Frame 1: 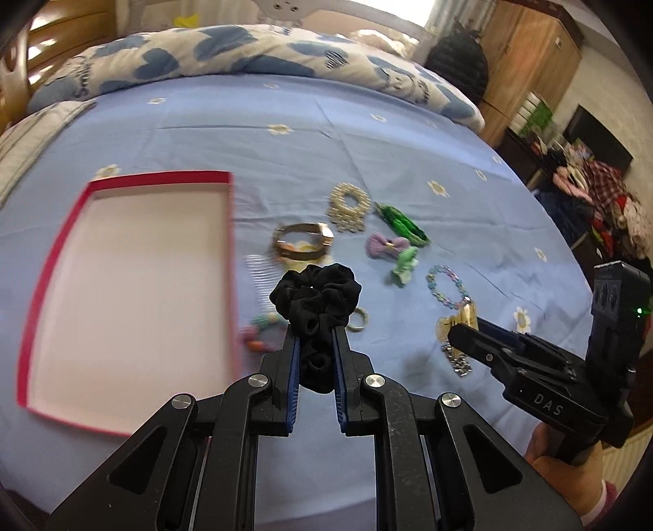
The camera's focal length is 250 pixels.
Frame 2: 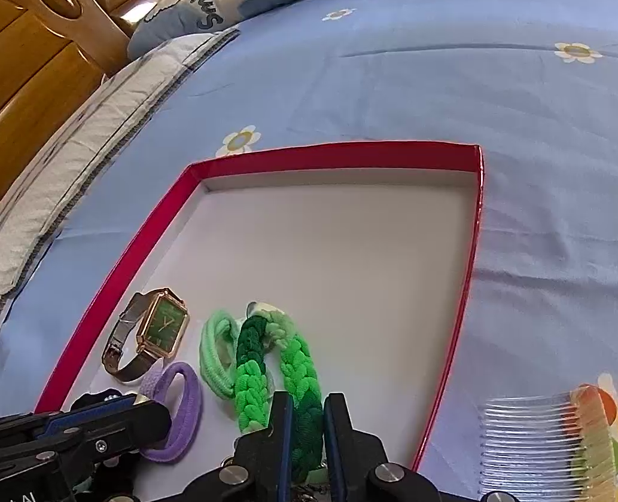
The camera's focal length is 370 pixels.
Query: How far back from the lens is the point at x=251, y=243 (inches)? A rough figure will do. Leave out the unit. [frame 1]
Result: 10
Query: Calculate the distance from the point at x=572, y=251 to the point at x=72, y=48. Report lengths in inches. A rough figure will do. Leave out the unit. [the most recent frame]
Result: 43
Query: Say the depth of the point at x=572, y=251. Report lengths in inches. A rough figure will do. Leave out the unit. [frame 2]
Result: 5
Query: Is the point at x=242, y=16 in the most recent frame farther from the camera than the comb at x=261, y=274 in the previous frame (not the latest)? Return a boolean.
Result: true
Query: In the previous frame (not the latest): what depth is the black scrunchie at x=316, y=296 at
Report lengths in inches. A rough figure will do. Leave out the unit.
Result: 5
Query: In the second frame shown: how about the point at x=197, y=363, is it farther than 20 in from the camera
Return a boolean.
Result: false
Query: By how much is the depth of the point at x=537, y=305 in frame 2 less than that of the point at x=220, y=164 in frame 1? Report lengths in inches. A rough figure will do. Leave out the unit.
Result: 8
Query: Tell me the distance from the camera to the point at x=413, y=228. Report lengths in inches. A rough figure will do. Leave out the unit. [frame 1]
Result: 13
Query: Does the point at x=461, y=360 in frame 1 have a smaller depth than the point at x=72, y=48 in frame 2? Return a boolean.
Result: true
